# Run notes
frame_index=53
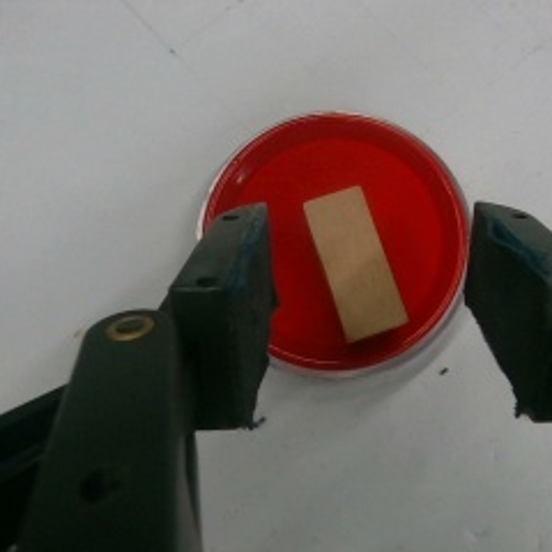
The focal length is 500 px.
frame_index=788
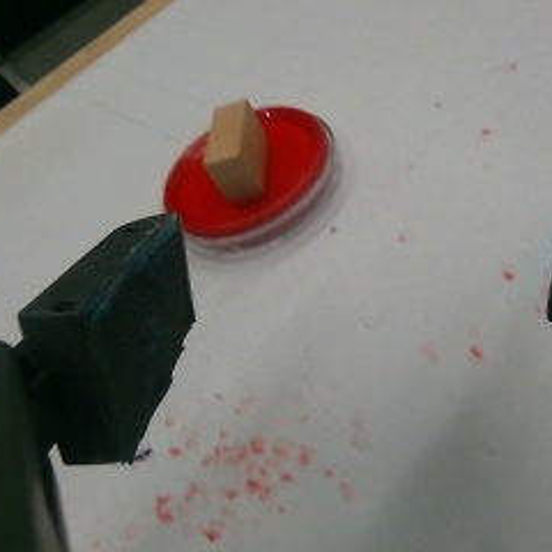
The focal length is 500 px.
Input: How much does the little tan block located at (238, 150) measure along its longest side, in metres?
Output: Approximately 0.04 m.
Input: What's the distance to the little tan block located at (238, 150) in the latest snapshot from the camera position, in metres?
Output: Approximately 0.18 m.
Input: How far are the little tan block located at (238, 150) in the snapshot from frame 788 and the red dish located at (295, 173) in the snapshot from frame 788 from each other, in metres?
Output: Approximately 0.03 m.
